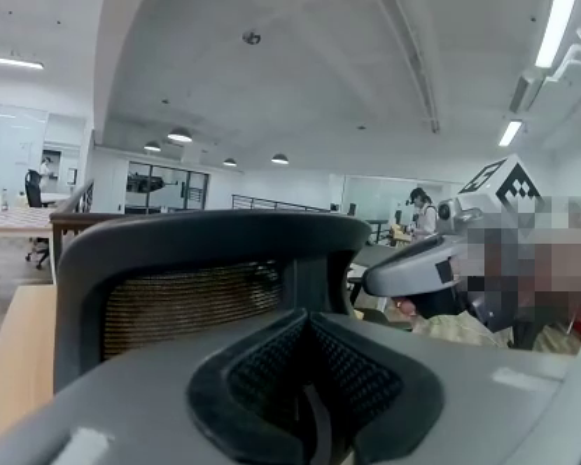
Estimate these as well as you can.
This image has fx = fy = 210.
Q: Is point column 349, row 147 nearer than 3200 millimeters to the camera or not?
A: no
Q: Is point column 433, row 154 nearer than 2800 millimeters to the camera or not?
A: no
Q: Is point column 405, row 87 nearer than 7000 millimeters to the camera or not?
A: yes
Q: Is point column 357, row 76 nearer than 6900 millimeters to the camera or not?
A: yes
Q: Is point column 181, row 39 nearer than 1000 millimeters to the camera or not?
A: no
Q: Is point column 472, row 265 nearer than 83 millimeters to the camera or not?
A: no
